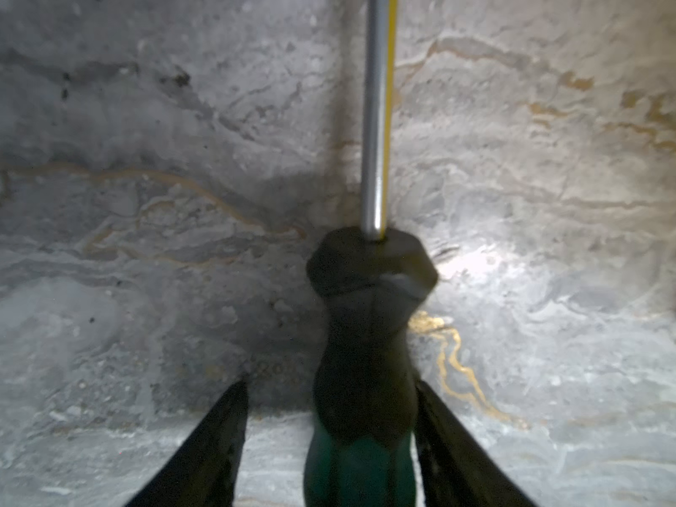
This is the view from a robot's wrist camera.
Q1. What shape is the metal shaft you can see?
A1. It is a long, thin, straight rod.

Q2. How far off is the surface at (601, 219) from the table at pixel (107, 219), in m?
A2. Approximately 0.134 m.

Q3. Depth of the table at pixel (107, 219) from the viewer, in m?
A3. Approximately 0.076 m.

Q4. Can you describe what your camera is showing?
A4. A screwdriver with a black and dark green handle lies on a grey marbled surface with gold veins, with its handle between two dark gripper fingers.

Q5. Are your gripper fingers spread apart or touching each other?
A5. Spread apart

Q6. What's the distance to the surface at (527, 260) from the camera position, in m?
A6. Approximately 0.081 m.

Q7. Report the depth value at the surface at (601, 219). Give it in m.
A7. Approximately 0.077 m.

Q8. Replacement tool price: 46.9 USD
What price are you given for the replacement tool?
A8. The replacement tool costs 46.9 USD.

